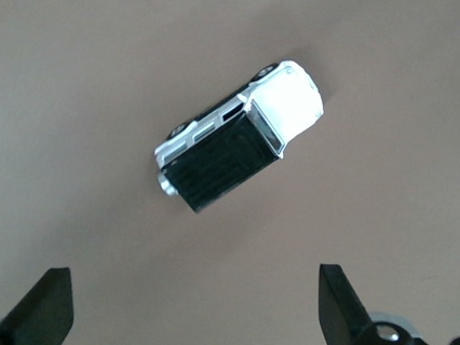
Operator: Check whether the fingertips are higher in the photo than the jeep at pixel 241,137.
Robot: no
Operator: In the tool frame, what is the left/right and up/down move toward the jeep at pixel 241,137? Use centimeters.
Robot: right 2.2 centimeters and up 3.8 centimeters
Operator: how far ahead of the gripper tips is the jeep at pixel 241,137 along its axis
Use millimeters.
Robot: 124 millimeters
